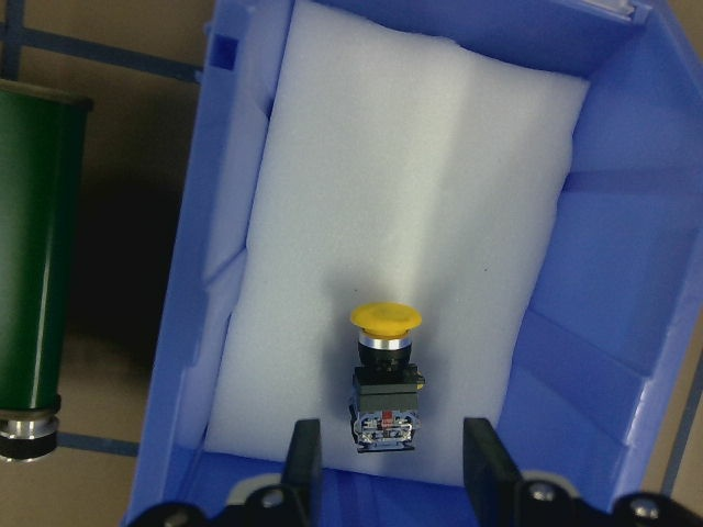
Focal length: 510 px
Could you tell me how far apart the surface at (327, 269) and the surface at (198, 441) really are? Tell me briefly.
It's about 4.6 in.
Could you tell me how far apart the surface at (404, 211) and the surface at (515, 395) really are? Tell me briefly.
It's about 5.1 in.
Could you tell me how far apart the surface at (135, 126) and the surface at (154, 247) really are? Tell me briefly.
It's about 2.8 in.
